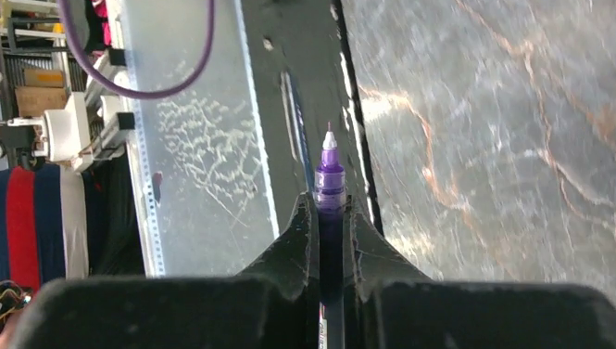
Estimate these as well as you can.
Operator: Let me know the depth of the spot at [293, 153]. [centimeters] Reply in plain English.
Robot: That's 32.4 cm.
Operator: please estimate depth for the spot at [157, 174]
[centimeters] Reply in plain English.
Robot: 60.7 cm, roughly.
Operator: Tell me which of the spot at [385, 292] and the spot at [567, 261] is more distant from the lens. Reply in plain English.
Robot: That's the spot at [567, 261].
